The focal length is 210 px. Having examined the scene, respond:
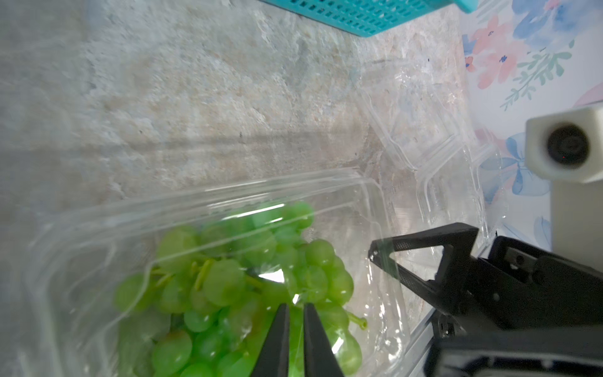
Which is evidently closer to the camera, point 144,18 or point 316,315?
point 316,315

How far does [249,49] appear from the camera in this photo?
178mm

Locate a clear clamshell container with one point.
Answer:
(228, 193)

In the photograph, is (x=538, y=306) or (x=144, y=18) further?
(x=144, y=18)

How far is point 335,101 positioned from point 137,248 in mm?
217

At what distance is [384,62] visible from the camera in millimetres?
296

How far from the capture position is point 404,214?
1.003 feet

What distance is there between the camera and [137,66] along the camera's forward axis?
0.436 ft

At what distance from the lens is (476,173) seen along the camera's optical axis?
0.500 m

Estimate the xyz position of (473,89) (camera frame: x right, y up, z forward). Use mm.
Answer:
(452, 247, 540)

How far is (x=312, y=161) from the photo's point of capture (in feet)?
0.692

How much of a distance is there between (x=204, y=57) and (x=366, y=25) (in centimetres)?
18.2

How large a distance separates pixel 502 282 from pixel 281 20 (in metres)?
0.256

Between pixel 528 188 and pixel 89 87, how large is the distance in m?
0.765

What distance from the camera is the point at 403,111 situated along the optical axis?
0.318 metres

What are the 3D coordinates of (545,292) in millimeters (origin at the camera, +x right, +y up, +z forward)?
(127, -48, 108)

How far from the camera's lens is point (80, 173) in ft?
0.379

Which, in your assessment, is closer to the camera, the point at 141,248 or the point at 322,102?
the point at 141,248
